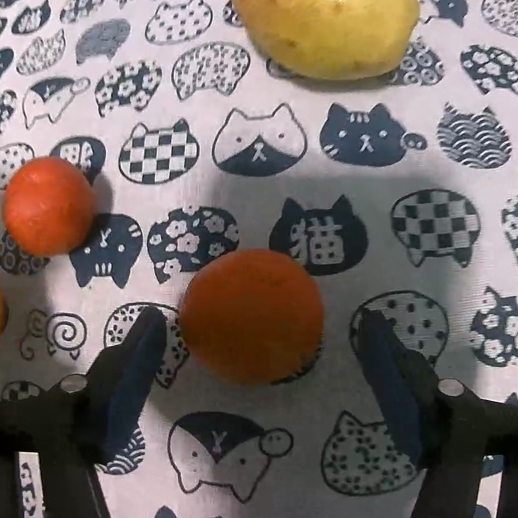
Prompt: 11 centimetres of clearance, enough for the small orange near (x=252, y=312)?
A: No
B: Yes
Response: B

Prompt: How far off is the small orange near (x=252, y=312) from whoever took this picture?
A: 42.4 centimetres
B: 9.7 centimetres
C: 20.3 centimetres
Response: B

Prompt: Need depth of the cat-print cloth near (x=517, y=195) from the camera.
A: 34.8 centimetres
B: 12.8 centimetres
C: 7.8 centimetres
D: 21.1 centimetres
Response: B

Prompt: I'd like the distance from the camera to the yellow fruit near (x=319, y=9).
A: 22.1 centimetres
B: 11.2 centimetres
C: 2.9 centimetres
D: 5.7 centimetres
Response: B

